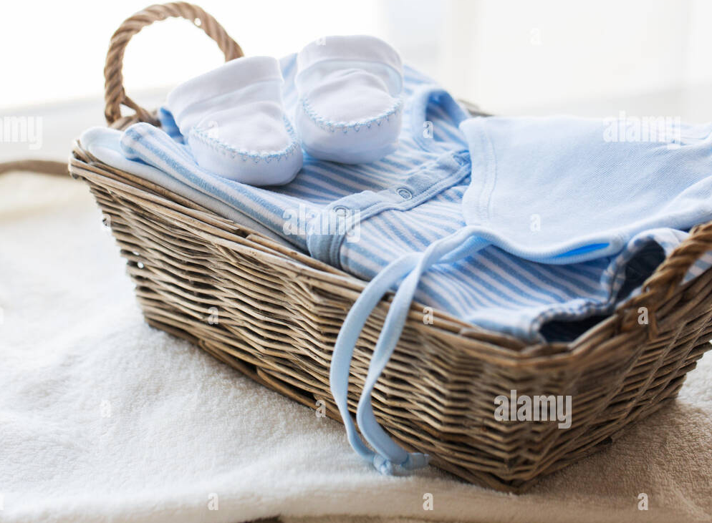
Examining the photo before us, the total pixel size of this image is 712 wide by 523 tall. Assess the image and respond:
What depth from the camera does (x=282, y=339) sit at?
752 mm

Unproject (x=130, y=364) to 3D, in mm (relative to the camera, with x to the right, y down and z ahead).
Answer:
(-213, 97, 849)

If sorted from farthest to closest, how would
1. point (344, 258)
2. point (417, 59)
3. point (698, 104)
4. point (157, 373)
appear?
point (417, 59), point (698, 104), point (157, 373), point (344, 258)

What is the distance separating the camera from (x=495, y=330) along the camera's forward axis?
0.59 meters

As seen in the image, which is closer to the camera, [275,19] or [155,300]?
[155,300]

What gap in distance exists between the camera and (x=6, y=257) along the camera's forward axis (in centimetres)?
105

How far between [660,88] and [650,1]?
147 mm

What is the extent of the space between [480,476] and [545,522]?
0.06m

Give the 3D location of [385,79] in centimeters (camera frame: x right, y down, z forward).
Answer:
(3, -18, 89)

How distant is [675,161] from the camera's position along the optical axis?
2.45ft

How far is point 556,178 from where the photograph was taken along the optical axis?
0.78m

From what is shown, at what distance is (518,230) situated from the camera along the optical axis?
0.73 metres

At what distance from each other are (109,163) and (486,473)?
41 cm

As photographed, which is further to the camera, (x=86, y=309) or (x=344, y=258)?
(x=86, y=309)

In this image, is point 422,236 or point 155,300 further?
point 155,300

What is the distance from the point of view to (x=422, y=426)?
2.25 ft

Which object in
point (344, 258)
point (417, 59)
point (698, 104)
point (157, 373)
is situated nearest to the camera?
point (344, 258)

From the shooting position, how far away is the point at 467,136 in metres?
0.85

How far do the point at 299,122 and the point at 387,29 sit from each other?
1.13m

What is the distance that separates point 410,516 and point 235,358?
0.80 ft

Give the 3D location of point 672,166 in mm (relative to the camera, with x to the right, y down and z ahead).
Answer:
(256, -77, 746)

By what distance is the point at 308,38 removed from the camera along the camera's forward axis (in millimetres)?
1721

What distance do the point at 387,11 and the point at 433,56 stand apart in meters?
0.23
